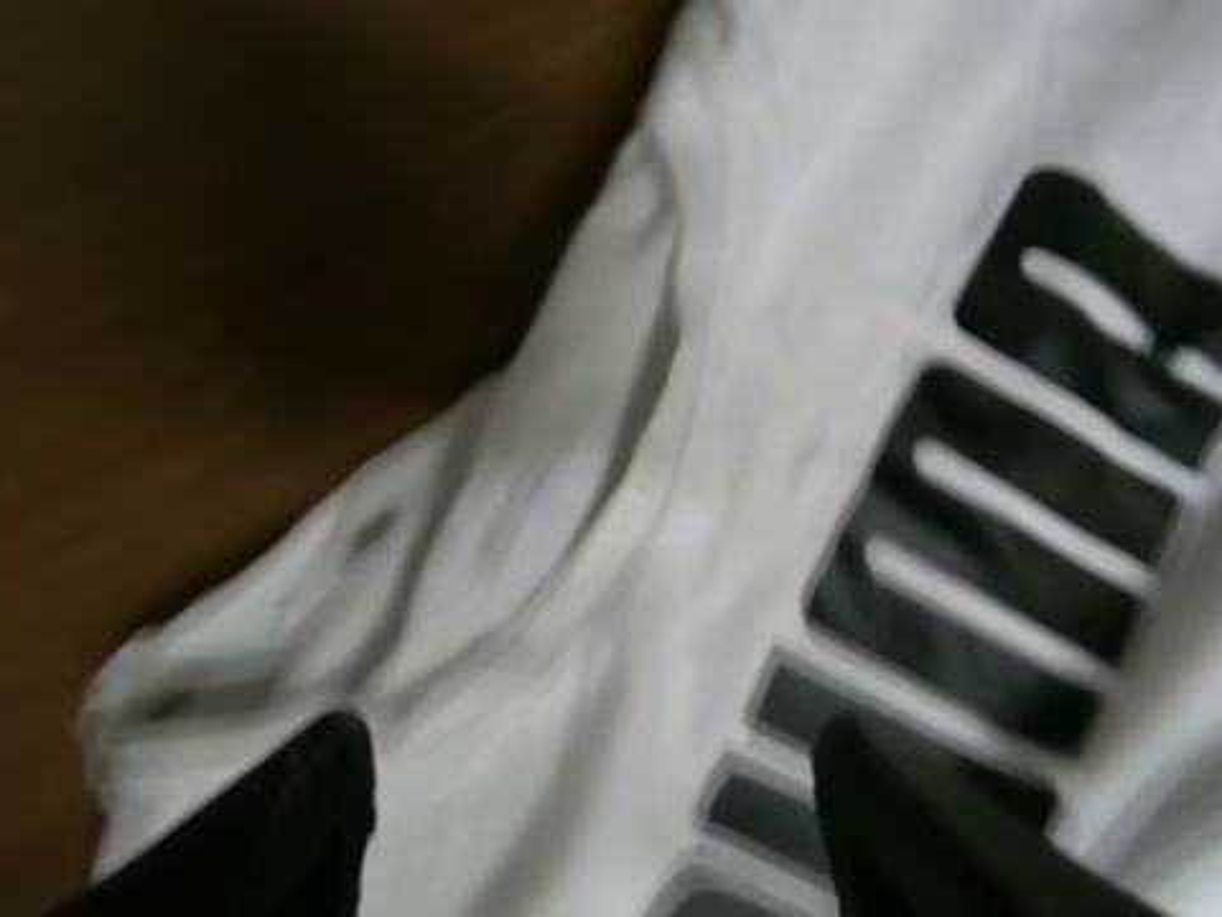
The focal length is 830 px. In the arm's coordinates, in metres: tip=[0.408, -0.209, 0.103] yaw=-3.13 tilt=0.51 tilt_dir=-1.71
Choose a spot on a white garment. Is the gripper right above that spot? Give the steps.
White garment: pixel (530, 594)
Going straight down, the gripper lands at: (556, 617)
Offset right in the picture: about -0.006 m
Offset up in the picture: about 0.005 m
Picture right, in the arm's axes = (cos(yaw), sin(yaw)) = (cos(-3.13), sin(-3.13)) = (-1.000, -0.012)
Picture up, in the arm's axes = (-sin(yaw), cos(yaw)) = (0.012, -1.000)
Move = offset right * picture right + offset up * picture up = -0.006 * (-1.000, -0.012) + 0.005 * (0.012, -1.000) = (0.006, -0.005) m
Goal = tip + move = (0.408, -0.209) + (0.006, -0.005) = (0.414, -0.214) m
Distance to move = sqrt(0.006^2 + (-0.005)^2) = 0.008 m
Lined up (within 0.02 m)? 0.008 < 0.02, so yes
